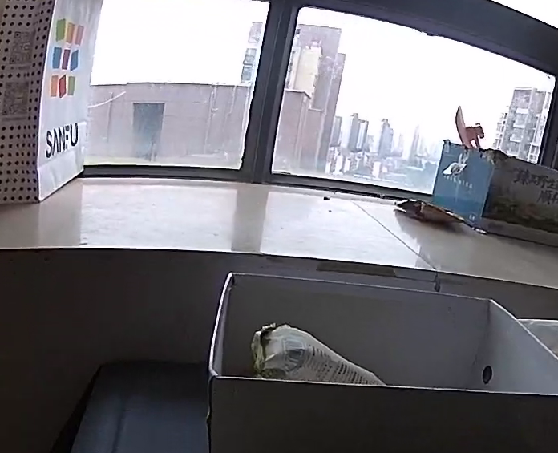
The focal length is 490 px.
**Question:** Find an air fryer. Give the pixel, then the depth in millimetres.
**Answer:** Not found

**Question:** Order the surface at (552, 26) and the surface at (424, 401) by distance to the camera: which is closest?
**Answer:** The surface at (424, 401)

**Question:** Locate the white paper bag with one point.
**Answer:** (47, 78)

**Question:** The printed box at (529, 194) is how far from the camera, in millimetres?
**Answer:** About 865 mm

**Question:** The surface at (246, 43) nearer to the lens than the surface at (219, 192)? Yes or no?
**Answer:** No

